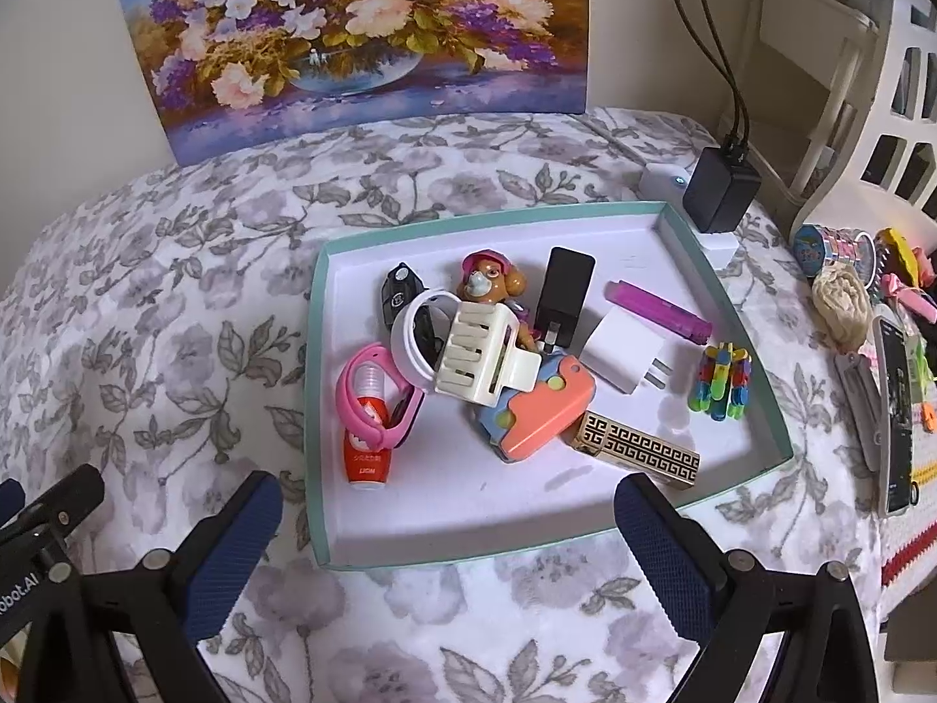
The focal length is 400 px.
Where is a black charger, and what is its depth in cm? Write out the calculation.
Location: (561, 289)
Opposite edges: (540, 294), (582, 305)
Apparent span = √((582 − 540)² + (305 − 294)²) = 43 px
Actual span ≈ 2.6 cm
Distance = focal length × actual span ÷ apparent span = 400 × 2.6 ÷ 43 = 24.2 cm
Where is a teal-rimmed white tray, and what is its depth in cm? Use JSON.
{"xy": [318, 417], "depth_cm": 23.7}
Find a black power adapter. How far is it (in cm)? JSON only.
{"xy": [721, 190], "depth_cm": 22.8}
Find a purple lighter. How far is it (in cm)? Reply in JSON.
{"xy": [660, 310], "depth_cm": 25.6}
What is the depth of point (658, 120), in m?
0.413
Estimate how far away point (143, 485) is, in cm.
23.5
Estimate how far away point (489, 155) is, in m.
0.363
